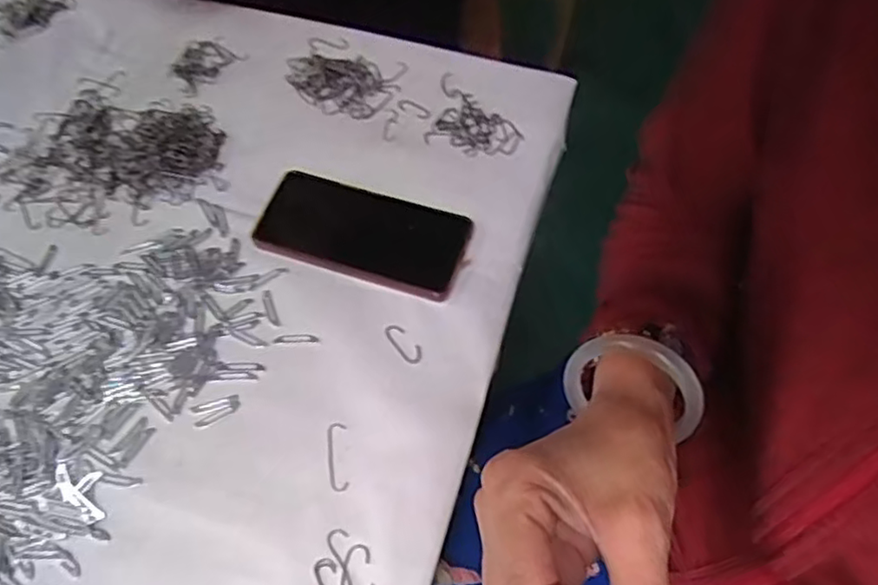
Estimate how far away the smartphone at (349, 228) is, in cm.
51.0
